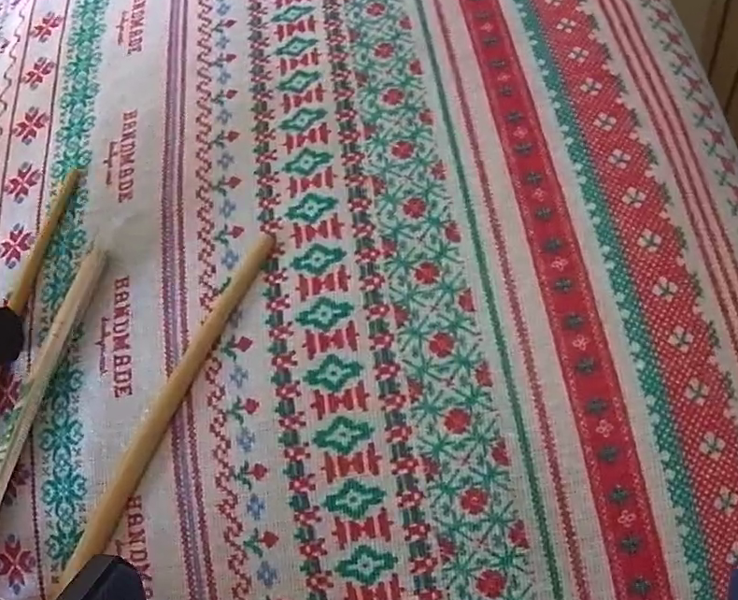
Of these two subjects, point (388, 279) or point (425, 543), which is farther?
point (388, 279)

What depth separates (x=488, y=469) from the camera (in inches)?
6.84

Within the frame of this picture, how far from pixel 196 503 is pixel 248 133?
4.85 inches

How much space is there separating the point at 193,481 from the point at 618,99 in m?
0.175

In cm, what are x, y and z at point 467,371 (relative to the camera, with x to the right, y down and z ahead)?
(2.7, 1.9, 18.6)

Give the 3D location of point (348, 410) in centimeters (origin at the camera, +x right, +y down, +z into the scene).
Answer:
(-0.6, 3.0, 19.0)

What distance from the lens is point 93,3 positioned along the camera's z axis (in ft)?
0.913

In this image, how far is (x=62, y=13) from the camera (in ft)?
0.918

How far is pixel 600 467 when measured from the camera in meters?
0.167

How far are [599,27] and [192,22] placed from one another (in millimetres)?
157

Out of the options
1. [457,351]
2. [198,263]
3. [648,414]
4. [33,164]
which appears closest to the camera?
[648,414]

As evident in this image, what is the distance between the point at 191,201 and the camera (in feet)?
0.742

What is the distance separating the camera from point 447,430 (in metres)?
0.181

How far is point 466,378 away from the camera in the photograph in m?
0.185

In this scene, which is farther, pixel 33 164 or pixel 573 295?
pixel 33 164

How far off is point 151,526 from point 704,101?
22.2cm

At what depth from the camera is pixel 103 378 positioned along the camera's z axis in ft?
0.685

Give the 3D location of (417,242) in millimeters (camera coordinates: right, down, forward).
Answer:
(14, -17, 204)

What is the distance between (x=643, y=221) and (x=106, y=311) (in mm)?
170

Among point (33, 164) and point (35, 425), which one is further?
point (33, 164)

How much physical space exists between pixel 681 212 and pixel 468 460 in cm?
9.4

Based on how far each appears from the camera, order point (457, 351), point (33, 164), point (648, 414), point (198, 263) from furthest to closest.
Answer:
point (33, 164) > point (198, 263) > point (457, 351) > point (648, 414)

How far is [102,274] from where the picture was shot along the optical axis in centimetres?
22.3
